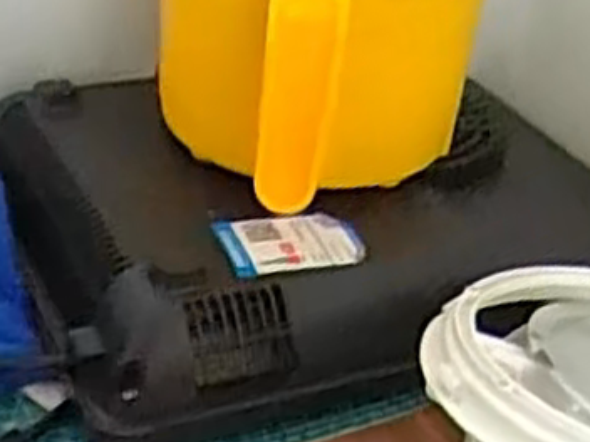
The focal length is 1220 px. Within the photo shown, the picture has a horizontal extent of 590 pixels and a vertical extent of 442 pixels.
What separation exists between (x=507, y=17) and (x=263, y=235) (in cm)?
20.8

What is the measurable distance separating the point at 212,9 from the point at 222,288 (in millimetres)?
135

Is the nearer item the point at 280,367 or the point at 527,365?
the point at 527,365

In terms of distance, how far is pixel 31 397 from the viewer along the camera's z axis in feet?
1.746

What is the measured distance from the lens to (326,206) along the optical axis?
0.592m

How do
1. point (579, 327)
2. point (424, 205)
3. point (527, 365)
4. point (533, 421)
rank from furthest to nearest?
point (424, 205) > point (579, 327) > point (527, 365) > point (533, 421)

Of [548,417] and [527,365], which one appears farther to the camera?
[527,365]

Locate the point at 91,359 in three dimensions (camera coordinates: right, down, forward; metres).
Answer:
(-0.087, 0.059, 0.523)

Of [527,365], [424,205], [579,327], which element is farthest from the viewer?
[424,205]

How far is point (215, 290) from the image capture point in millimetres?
534

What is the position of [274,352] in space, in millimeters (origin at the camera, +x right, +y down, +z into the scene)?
(-9, 60, 549)

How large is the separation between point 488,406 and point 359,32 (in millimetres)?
184

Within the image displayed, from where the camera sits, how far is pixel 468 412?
45.8cm

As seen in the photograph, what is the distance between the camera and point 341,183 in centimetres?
58.4

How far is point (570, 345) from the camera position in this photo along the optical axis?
0.539 m

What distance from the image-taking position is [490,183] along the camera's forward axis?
25.67 inches

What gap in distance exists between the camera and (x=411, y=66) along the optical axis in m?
0.576

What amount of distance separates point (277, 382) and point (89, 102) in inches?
8.41

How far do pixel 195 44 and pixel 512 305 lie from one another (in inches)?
7.73

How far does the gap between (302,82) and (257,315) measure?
105 millimetres

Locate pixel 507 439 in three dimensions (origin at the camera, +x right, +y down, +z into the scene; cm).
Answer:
(7.7, 8.0, 44.0)

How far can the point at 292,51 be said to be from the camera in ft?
1.719

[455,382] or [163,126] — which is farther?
[163,126]
